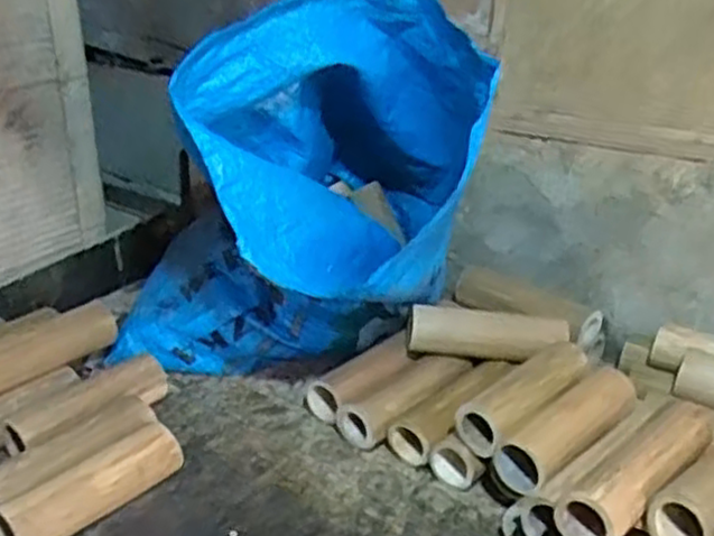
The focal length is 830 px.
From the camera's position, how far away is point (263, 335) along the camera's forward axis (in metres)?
0.998

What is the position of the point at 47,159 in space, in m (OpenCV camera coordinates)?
(-0.413, -0.144, 1.095)

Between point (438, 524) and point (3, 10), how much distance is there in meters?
0.778

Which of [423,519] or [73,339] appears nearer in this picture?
[423,519]

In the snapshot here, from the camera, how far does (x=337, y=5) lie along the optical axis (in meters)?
0.818

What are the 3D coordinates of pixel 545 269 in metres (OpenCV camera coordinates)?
(0.254, 0.003, 1.125)

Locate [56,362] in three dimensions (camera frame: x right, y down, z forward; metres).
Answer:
(-0.347, 0.109, 0.940)

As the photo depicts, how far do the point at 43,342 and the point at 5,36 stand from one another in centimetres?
37.9

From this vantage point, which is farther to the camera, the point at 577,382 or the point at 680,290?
the point at 680,290

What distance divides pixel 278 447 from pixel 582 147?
540mm

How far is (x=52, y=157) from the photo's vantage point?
1.100 meters

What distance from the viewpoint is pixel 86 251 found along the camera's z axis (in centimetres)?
117.6

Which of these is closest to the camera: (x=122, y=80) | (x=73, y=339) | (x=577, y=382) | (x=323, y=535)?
(x=323, y=535)

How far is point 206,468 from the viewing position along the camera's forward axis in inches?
33.84

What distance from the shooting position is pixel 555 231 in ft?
3.587

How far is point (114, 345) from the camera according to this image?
1012 millimetres

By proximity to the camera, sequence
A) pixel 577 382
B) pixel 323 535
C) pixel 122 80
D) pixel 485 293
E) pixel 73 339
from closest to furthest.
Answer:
pixel 323 535 → pixel 577 382 → pixel 73 339 → pixel 485 293 → pixel 122 80

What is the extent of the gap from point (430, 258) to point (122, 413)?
0.366 metres

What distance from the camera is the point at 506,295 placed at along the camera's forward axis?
3.454 feet

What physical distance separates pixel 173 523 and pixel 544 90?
0.712m

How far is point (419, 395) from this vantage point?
90.8 centimetres

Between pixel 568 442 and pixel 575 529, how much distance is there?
0.123m
